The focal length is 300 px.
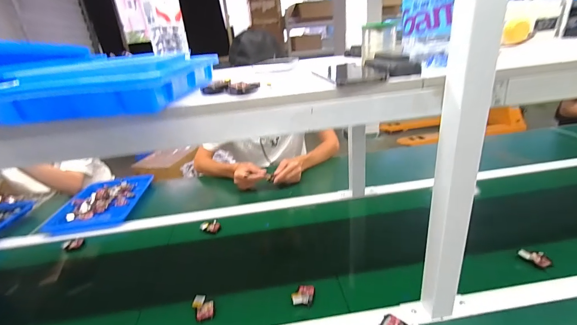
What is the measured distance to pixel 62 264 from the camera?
1.07 metres

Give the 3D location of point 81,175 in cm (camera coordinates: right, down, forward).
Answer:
(-77.9, 4.9, 112.1)

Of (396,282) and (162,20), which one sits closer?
(162,20)

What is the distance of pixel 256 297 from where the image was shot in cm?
58.8

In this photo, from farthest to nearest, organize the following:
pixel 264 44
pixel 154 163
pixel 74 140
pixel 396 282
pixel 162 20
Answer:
pixel 154 163, pixel 264 44, pixel 396 282, pixel 162 20, pixel 74 140

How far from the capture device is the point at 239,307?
0.58 metres

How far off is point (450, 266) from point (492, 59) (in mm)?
313

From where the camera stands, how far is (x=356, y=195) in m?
0.89

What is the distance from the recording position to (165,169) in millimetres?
2494

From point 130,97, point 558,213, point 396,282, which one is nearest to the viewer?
point 130,97

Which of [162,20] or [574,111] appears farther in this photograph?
[574,111]

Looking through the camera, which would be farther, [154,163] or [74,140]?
[154,163]

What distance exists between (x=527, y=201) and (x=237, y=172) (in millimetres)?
1453

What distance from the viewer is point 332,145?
45.17 inches

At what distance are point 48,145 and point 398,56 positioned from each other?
0.48 meters

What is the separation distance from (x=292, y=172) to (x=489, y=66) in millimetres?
680

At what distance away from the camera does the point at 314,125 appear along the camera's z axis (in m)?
0.40

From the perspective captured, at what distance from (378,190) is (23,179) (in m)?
1.28

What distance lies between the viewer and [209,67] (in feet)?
1.72

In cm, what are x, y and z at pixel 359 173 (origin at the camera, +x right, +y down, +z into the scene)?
(20.7, 3.3, 86.6)

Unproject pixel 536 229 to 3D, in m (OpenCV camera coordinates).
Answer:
(1.229, 0.334, 1.473)

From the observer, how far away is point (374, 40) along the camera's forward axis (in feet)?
1.65

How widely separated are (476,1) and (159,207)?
1.08 m
